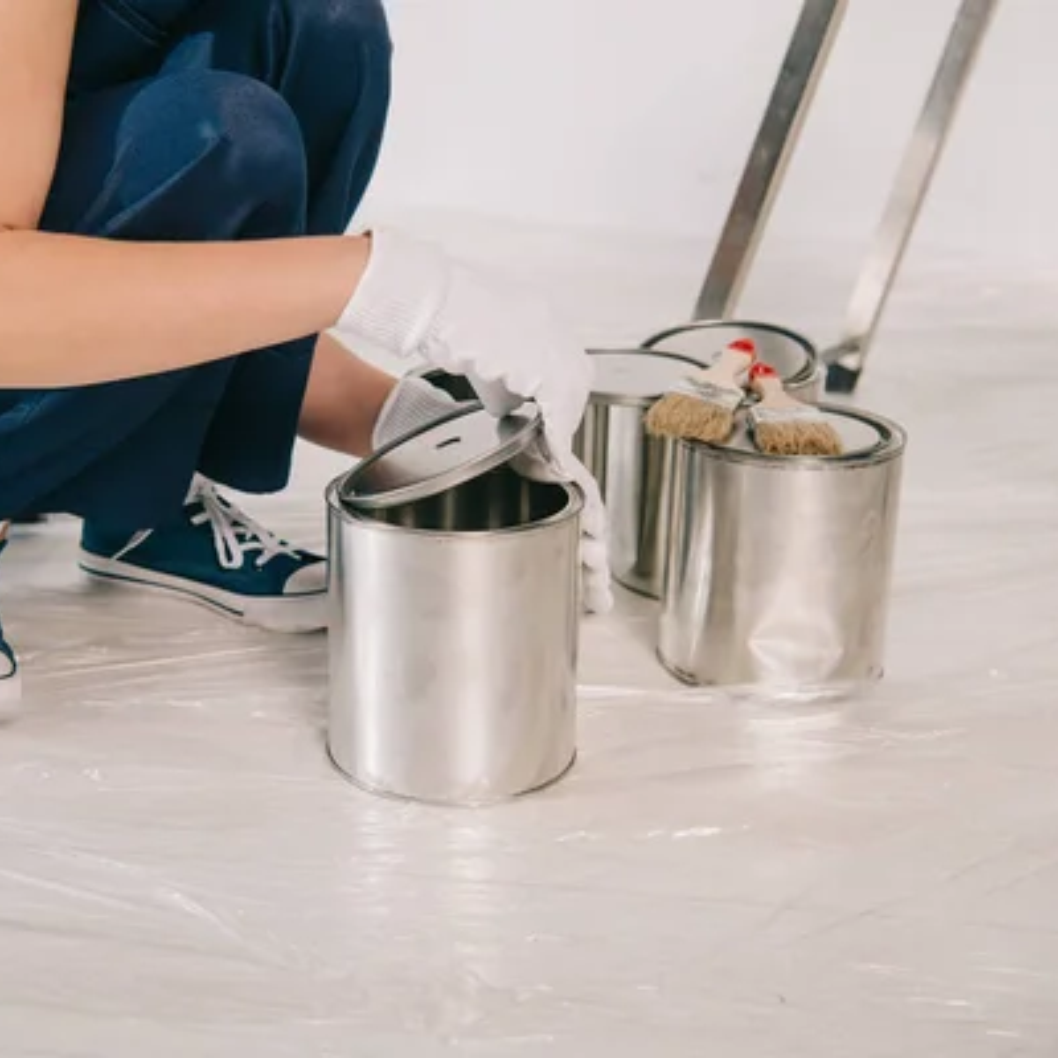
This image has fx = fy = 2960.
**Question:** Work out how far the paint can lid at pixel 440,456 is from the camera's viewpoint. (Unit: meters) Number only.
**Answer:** 1.915

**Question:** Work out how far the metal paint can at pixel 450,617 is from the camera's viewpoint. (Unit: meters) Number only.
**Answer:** 1.813

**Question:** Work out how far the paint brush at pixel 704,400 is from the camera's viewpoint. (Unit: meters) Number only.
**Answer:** 2.005

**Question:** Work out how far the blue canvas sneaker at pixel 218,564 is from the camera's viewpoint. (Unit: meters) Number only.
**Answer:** 2.141

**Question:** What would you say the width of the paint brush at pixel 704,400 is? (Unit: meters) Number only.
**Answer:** 0.048

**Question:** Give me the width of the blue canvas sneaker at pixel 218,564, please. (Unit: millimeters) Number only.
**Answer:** 77

